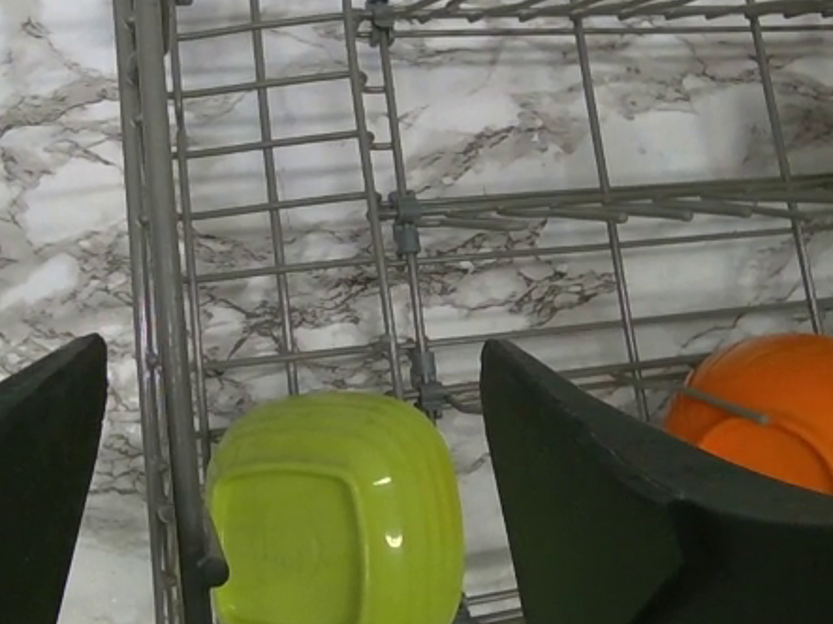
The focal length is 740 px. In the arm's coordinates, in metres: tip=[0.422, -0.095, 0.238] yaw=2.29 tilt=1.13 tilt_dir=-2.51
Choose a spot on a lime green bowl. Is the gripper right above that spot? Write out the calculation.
Lime green bowl: pixel (333, 508)
Spot straight below the gripper: (230, 408)
Error right in the image ≈ 0.030 m
Error up in the image ≈ -0.038 m
Image right, in the arm's axes = (cos(yaw), sin(yaw)) = (cos(2.29), sin(2.29)) = (-0.659, 0.752)
Image up, in the arm's axes = (-sin(yaw), cos(yaw)) = (-0.752, -0.659)
Move = error right * image right + error up * image up = 0.030 * (-0.659, 0.752) + (-0.038) * (-0.752, -0.659) = (0.009, 0.048) m
Target = tip + move = (0.422, -0.095) + (0.009, 0.048) = (0.431, -0.047) m
Distance to move = sqrt(0.009^2 + 0.048^2) = 0.049 m
Lined up (within 0.02 m)? 0.049 >= 0.02, so no
